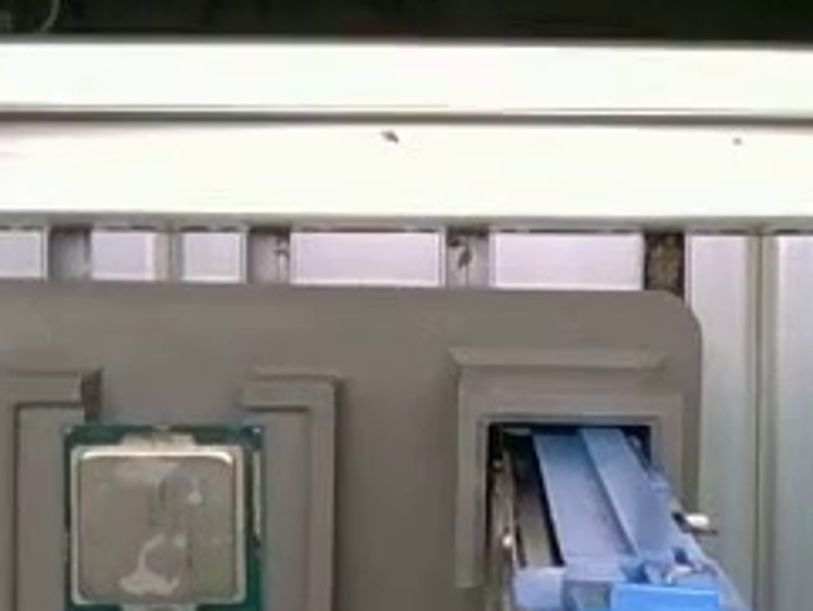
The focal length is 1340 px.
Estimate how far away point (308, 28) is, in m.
1.097
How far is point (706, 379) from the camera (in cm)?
27.2
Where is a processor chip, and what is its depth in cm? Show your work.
Position in the image: (163, 494)
Edges: (69, 523), (258, 523)
Apparent size = 258 - 69 = 189 px
True size ~ 3.5 cm
Depth = focal length * true size / apparent size = 1340 * 3.5 / 189 = 24.8 cm
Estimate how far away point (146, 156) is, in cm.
26.8
